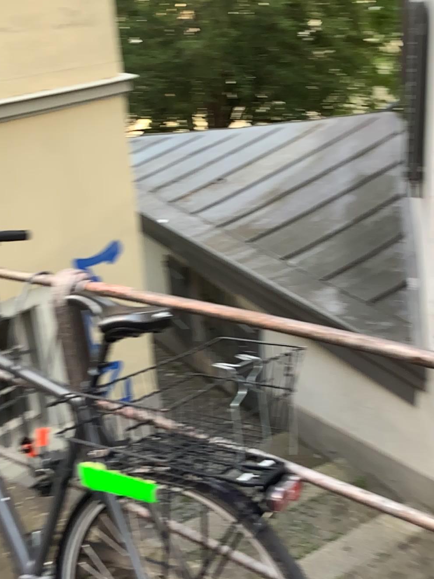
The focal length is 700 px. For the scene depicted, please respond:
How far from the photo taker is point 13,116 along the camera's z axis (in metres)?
4.08

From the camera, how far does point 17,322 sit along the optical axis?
451 cm

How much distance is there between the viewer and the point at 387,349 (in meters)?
1.23

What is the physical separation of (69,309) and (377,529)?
3.58 metres

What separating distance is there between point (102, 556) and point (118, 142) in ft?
11.3

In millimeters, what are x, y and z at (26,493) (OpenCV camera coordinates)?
(-660, 708, 2414)

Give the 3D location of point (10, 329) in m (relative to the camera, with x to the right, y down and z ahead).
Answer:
(-1.36, 0.26, 4.56)

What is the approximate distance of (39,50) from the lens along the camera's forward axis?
412cm

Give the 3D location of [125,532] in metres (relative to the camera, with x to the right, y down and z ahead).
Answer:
(-0.23, 0.61, 1.74)

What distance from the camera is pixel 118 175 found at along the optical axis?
4.81 m

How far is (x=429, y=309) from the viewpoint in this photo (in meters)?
4.19

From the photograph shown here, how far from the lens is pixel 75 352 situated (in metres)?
1.67

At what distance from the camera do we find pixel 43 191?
14.4 feet

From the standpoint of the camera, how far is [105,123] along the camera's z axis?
15.1 ft
